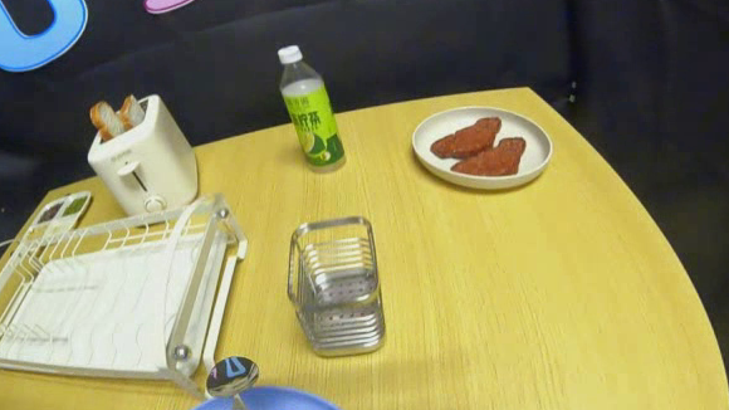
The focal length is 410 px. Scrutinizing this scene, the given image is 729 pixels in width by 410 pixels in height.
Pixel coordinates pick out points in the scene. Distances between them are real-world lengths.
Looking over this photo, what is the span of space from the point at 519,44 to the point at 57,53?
0.99 meters

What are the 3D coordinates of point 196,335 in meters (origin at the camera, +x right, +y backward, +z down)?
(-0.167, -0.374, 0.152)

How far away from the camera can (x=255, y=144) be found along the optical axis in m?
0.74

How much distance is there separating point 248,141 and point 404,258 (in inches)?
17.59

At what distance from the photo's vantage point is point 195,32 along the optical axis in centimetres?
68.8

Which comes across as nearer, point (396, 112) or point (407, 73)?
point (396, 112)

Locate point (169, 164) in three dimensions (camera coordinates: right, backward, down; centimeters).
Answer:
(-28.1, -55.5, -7.6)

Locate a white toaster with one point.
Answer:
(143, 159)

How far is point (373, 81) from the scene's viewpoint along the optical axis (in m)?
0.83

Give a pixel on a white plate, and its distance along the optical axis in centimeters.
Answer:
(482,146), 57.9 centimeters

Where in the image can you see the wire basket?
(336, 284)

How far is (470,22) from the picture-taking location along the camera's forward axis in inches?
30.74

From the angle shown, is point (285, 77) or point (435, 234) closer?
point (435, 234)

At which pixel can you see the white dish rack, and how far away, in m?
(103,293), 0.469 m

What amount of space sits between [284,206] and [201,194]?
6.61 inches

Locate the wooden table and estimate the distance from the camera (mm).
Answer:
(562, 331), 341 mm

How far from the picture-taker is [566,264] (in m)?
0.40

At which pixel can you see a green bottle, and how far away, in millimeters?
[312, 111], 545 millimeters

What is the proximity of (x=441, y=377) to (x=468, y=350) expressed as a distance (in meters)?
0.04

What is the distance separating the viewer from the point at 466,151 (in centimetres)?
57.3

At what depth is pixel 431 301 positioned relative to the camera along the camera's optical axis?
398 mm

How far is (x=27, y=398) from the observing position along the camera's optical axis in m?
0.33
